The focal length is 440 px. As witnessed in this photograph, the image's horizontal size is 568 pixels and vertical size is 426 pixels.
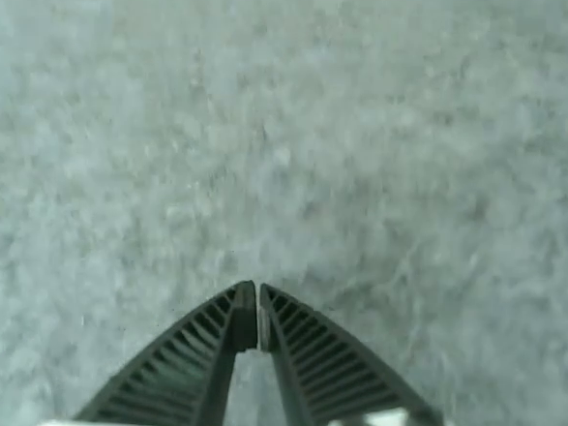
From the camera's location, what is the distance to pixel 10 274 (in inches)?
7.70

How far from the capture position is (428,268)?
7.41 inches

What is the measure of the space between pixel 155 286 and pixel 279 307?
0.086m

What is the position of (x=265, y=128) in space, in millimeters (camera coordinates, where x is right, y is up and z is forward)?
(-10, 45, 232)

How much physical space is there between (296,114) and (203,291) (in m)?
0.108

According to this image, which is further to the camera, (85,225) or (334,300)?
(85,225)

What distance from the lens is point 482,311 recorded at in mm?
178

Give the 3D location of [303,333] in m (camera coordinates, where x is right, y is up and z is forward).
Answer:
(0.005, -0.030, 0.108)

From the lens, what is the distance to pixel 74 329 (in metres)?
0.182

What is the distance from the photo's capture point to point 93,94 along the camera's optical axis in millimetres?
250

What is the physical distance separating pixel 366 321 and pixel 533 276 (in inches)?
2.90

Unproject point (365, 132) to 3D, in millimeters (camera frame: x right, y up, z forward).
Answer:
(42, 42, 228)

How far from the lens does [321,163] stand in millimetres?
219

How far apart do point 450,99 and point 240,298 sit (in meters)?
0.174

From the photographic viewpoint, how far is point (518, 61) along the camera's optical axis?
24.9cm

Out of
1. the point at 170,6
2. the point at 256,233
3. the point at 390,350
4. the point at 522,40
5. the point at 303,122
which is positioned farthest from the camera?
the point at 170,6

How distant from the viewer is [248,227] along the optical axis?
20.2cm

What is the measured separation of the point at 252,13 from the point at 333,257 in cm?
17.7

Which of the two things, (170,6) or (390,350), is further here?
(170,6)

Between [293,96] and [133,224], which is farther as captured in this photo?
[293,96]

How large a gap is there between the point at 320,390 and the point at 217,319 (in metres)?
0.040

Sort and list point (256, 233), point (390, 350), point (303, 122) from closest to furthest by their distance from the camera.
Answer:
point (390, 350)
point (256, 233)
point (303, 122)

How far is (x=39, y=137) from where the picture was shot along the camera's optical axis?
0.236m
